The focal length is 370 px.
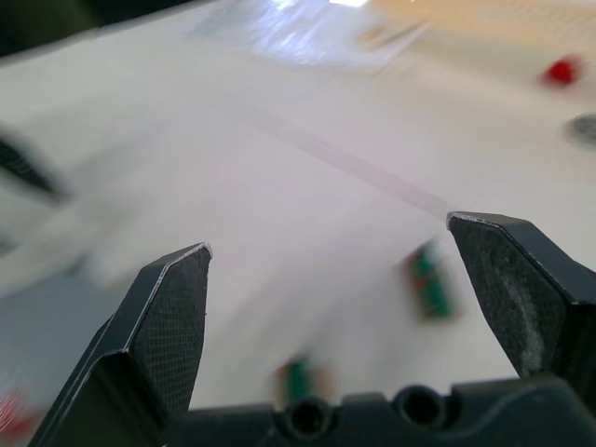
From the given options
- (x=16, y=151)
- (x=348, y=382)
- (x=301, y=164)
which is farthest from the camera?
(x=301, y=164)

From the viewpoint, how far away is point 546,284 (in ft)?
0.206

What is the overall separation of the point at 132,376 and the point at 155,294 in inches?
0.59

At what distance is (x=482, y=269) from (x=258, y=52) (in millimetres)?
479

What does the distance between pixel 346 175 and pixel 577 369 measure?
0.257 meters

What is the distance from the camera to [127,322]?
0.210 ft

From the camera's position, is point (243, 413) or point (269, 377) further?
point (269, 377)

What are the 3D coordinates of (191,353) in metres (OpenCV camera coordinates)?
(-0.024, 0.029, 0.081)

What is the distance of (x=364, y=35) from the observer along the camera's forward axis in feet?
1.728

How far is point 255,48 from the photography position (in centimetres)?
49.9

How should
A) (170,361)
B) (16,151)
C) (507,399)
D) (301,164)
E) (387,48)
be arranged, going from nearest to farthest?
(507,399)
(170,361)
(16,151)
(301,164)
(387,48)

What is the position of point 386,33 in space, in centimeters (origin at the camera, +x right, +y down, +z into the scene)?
(12.9, -27.3, 52.8)

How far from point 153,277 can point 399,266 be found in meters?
0.185

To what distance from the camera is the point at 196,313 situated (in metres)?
0.090

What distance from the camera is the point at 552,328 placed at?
0.203 ft

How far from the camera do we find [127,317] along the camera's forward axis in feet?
0.213

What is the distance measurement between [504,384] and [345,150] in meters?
0.298

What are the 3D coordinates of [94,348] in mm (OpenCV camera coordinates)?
(-34, 21, 60)

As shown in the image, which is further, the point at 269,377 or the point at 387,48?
the point at 387,48

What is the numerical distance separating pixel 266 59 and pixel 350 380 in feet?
1.373

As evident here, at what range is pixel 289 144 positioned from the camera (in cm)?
33.9

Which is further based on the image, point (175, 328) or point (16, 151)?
point (16, 151)

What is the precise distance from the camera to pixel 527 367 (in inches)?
2.71
